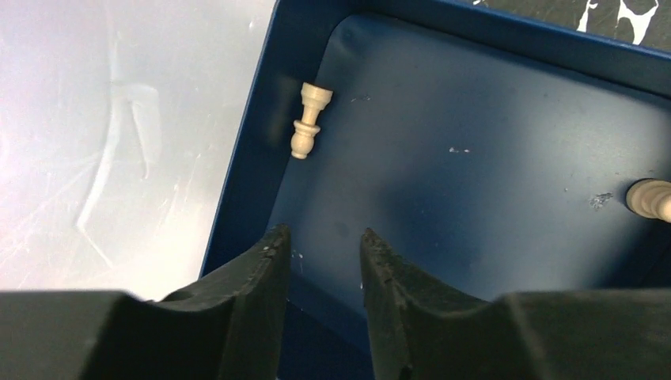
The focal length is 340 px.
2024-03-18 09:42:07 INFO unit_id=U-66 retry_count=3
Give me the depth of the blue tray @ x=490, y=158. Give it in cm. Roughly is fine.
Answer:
17 centimetres
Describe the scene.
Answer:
A dark blue tray holds two small beige pieces that look like chess pieces, one lying near the left wall and one partly cut off at the right edge. A pale, shiny surface is on the left, and two blurry black gripper fingers reach in from the bottom.
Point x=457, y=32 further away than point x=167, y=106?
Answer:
Nope
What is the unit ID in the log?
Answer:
The unit ID is U-66.
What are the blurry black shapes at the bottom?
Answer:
Gripper fingers
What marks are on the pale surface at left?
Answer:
It has faint whitish streaks and scratches.
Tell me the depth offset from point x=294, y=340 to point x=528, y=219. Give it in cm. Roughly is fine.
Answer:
-4 centimetres
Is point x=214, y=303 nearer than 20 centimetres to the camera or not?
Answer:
Yep
